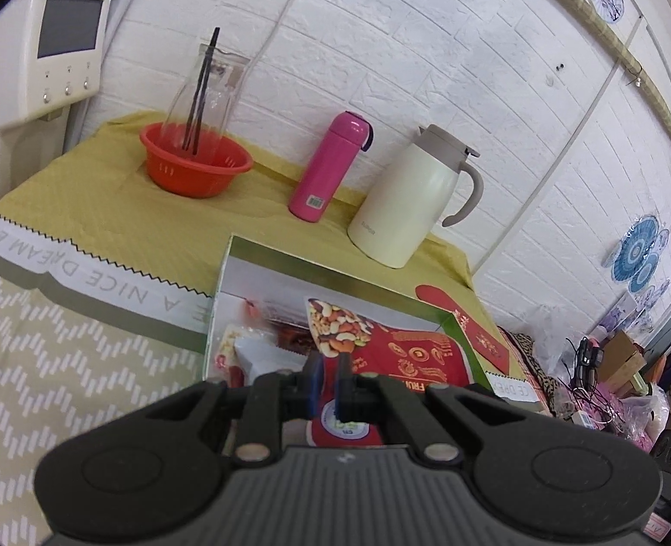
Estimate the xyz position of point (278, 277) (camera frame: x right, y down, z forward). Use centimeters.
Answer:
(-5.5, 0.4, 30.7)

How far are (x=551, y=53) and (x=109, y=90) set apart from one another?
88.7 centimetres

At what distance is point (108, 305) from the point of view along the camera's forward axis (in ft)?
0.731

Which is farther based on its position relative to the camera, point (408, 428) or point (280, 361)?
point (280, 361)

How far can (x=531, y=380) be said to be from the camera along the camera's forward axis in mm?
687

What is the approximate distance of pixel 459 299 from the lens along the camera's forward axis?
62.9 cm

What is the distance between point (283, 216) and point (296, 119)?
179 mm

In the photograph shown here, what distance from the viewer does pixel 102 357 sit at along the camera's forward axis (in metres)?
0.188

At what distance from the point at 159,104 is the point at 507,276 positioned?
91.8 cm

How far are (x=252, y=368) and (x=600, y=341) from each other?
1.618 meters

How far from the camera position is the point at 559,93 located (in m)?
0.504

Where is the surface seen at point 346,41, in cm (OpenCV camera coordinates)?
(1.3, -39.3, 44.2)

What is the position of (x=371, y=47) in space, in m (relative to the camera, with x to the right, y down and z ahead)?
(0.057, -0.388, 0.452)

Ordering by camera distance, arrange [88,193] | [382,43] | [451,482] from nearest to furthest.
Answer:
[451,482]
[88,193]
[382,43]

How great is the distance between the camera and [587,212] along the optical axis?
70.0cm

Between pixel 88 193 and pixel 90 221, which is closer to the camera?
pixel 90 221

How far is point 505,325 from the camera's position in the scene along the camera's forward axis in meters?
0.926

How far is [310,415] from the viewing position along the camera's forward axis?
0.095 metres

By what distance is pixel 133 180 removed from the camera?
0.371 m

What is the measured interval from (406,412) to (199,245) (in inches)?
13.03

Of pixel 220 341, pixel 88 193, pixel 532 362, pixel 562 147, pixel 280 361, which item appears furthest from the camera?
pixel 532 362

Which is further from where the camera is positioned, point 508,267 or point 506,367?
point 508,267

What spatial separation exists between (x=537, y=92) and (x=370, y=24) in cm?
38.2
